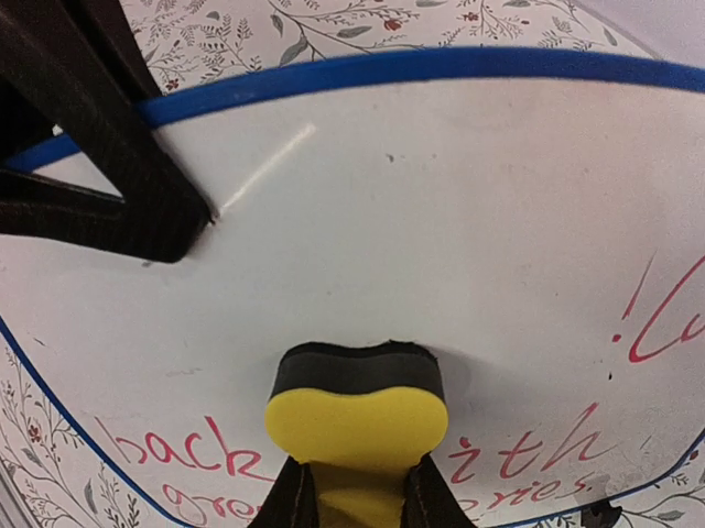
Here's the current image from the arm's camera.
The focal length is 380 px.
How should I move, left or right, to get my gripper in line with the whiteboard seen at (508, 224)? right
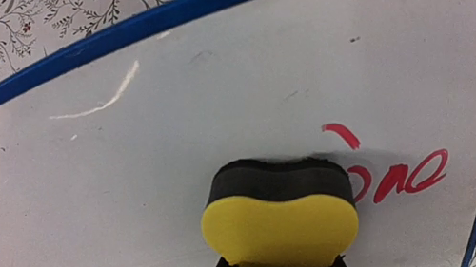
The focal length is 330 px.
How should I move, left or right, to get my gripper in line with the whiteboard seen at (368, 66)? right
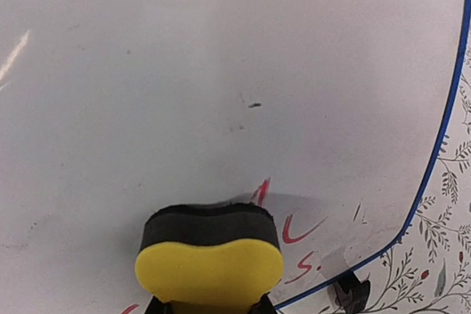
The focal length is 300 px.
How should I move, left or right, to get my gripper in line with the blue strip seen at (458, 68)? right
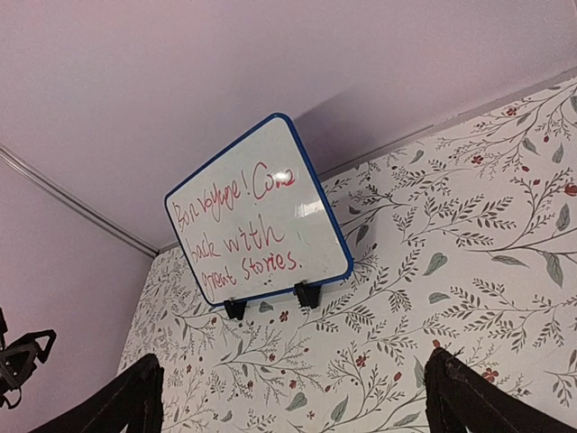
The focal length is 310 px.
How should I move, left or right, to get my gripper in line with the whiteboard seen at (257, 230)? left
